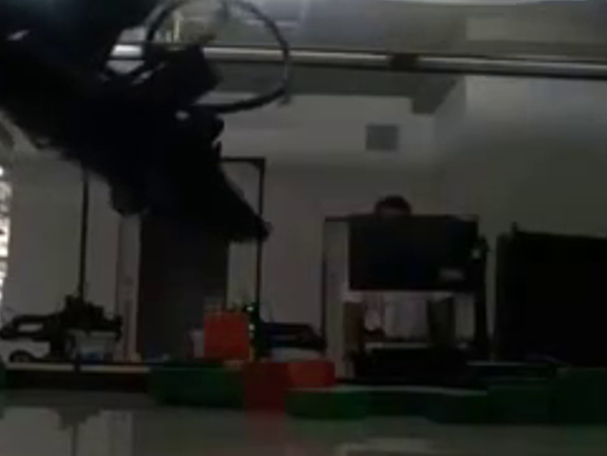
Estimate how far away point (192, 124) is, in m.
0.48
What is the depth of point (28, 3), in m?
0.51
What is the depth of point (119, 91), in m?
0.54
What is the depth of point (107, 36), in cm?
55.1
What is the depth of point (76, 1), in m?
0.54
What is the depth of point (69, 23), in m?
0.54
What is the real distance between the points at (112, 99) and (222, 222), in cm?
10.9
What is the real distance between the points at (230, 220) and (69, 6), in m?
0.17
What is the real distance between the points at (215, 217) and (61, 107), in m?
0.12
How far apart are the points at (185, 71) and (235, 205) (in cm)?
9.5
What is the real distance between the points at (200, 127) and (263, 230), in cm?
11.1
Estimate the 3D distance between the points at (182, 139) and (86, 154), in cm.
9.0
